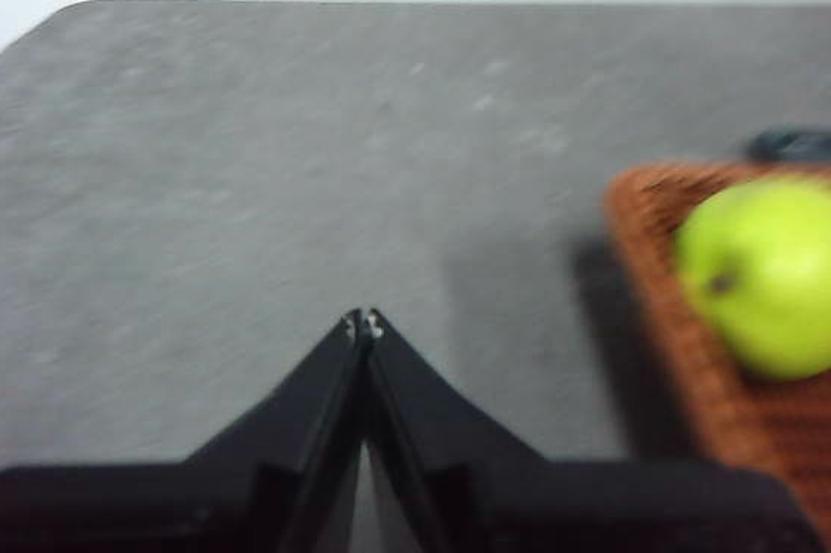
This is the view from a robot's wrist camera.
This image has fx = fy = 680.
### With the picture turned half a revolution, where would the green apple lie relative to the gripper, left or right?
Left

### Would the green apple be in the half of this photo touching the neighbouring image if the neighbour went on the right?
Yes

